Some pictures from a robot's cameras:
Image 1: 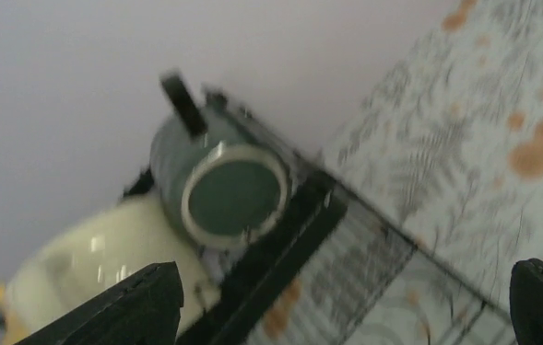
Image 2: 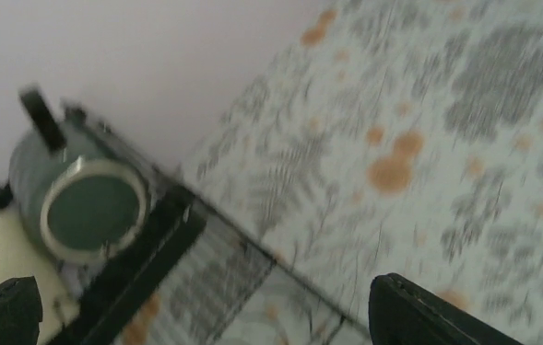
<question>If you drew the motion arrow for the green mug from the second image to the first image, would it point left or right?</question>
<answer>right</answer>
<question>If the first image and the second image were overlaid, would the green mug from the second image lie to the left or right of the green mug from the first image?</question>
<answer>left</answer>
